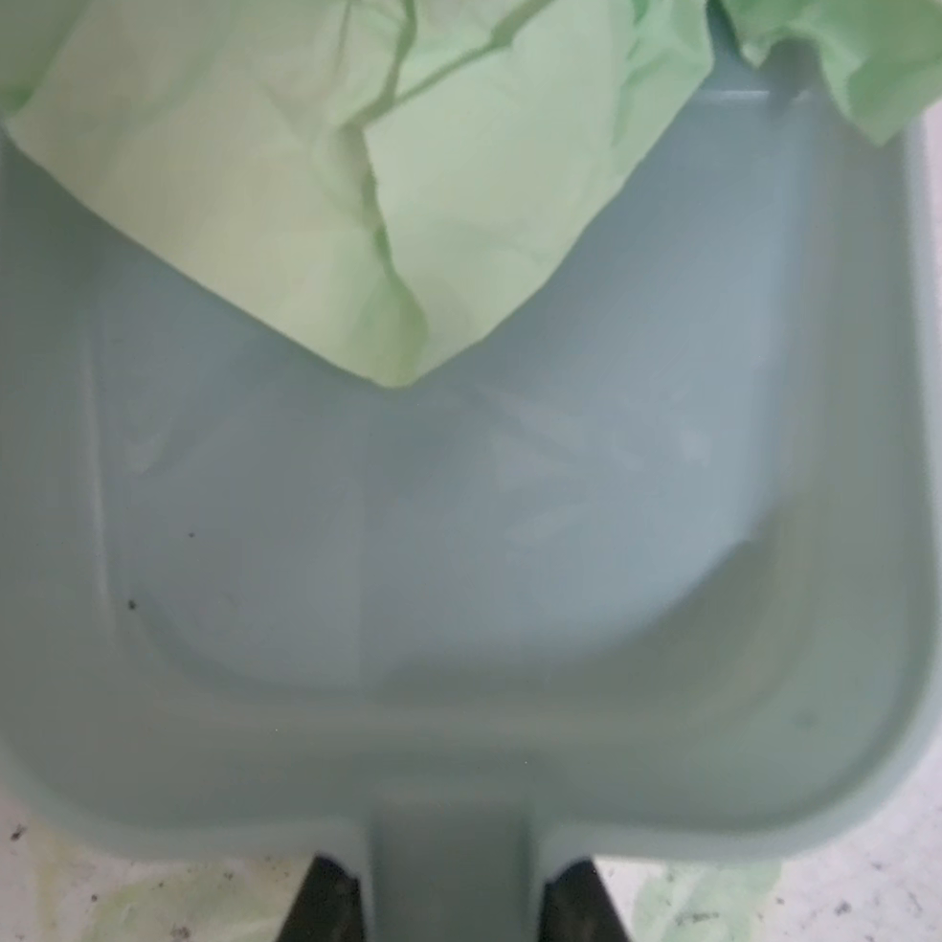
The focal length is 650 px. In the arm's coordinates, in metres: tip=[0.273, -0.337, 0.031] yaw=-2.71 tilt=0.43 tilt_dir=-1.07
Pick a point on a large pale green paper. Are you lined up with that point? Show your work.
Large pale green paper: pixel (363, 147)
Where the gripper would land: (448, 822)
Gap right in the picture ≈ -0.009 m
Gap up in the picture ≈ 0.085 m
Picture right, in the arm's axes = (cos(yaw), sin(yaw)) = (cos(-2.71), sin(-2.71)) = (-0.908, -0.418)
Picture up, in the arm's axes = (-sin(yaw), cos(yaw)) = (0.418, -0.908)
Move = gap right * picture right + gap up * picture up = -0.009 * (-0.908, -0.418) + 0.085 * (0.418, -0.908) = (0.044, -0.073) m
Goal = tip + move = (0.273, -0.337) + (0.044, -0.073) = (0.317, -0.410) m
Length of the move = sqrt(0.044^2 + (-0.073)^2) = 0.085 m
Lined up (within 0.02 m)? 0.085 >= 0.02, so no
